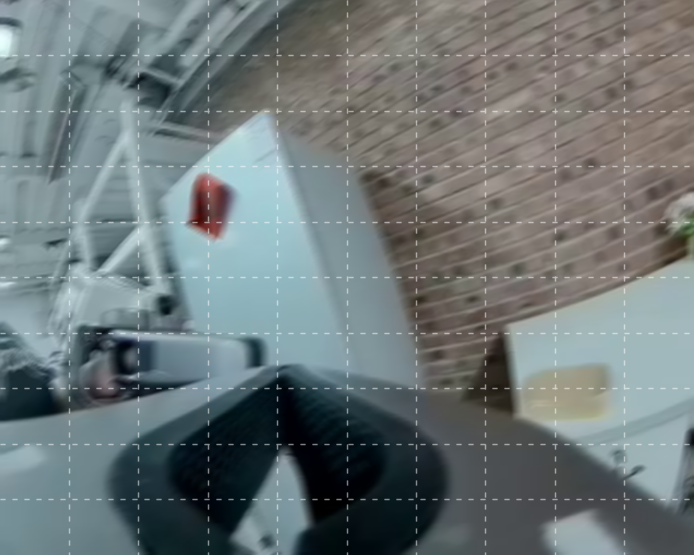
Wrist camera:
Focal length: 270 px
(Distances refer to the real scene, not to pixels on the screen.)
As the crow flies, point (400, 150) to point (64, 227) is 3.725 meters.
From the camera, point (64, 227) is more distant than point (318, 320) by 1.604 meters.
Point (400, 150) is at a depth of 1.001 meters.
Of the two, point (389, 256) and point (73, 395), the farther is point (389, 256).
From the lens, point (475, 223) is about 0.951 meters away.
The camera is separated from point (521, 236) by 0.895 meters.
